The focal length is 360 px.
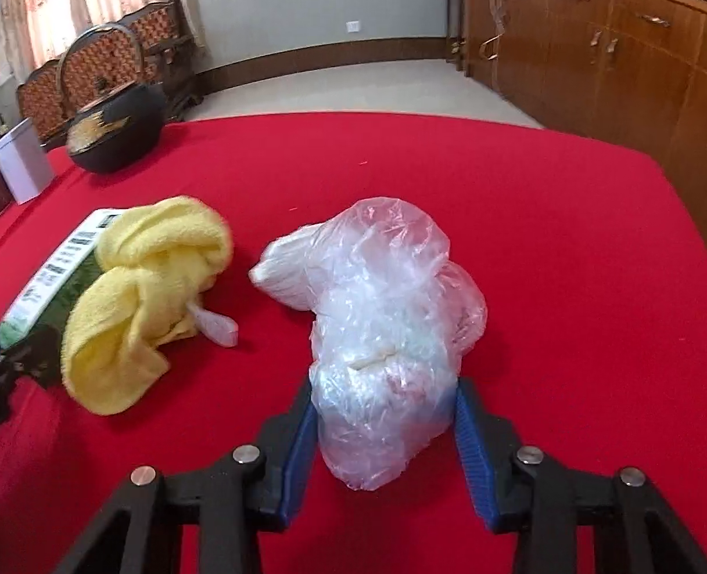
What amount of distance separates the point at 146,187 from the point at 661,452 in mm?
431

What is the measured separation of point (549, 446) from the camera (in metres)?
0.111

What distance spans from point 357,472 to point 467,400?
0.131 feet

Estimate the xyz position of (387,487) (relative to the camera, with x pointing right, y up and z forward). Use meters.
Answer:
(0.011, -0.071, 0.112)

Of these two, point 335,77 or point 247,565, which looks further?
point 335,77

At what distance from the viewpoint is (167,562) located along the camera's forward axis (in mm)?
51

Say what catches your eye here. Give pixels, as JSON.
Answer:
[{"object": "crumpled clear plastic bag", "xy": [381, 324]}]

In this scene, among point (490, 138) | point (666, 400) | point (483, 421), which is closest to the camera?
point (483, 421)

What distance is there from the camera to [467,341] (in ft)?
0.392

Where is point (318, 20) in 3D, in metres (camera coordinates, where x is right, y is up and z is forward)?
(-0.283, 1.808, 1.916)

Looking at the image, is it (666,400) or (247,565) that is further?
(666,400)

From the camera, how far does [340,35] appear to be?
6.634 feet

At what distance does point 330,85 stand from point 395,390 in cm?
220.1

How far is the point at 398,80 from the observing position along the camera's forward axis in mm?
1864

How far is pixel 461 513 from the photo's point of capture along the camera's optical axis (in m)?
0.101

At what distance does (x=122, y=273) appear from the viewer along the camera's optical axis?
0.138m

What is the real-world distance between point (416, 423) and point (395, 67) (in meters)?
2.545

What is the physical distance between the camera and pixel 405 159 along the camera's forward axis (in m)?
0.264
